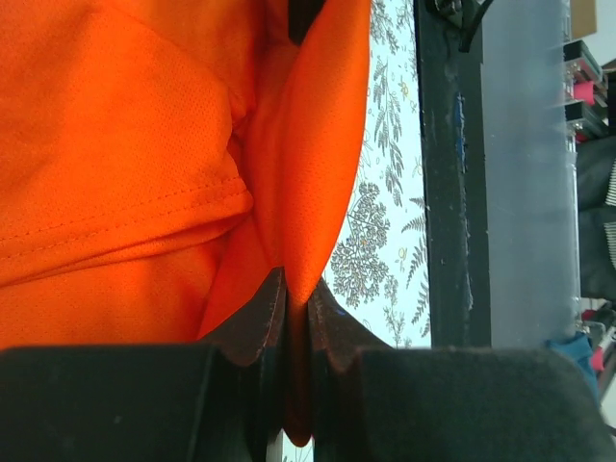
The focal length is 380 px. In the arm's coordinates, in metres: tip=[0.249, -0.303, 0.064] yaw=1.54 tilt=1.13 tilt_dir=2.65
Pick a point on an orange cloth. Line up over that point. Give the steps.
Orange cloth: at (180, 146)
Where the gripper would land: (232, 275)
Offset right in the image ~ -0.038 m
Offset up in the image ~ 0.051 m
Image right, in the arm's axes = (cos(yaw), sin(yaw)) = (cos(1.54), sin(1.54)) = (0.031, 1.000)
Image up, in the arm's axes = (-sin(yaw), cos(yaw)) = (-1.000, 0.031)
Move = offset right * image right + offset up * image up = -0.038 * (0.031, 1.000) + 0.051 * (-1.000, 0.031) = (-0.052, -0.036) m
Goal = tip + move = (0.249, -0.303) + (-0.052, -0.036) = (0.197, -0.339) m
Length of the move = sqrt((-0.052)**2 + (-0.036)**2) = 0.063 m
Lined up before the move (within 0.02 m)? 0.063 >= 0.02, so no
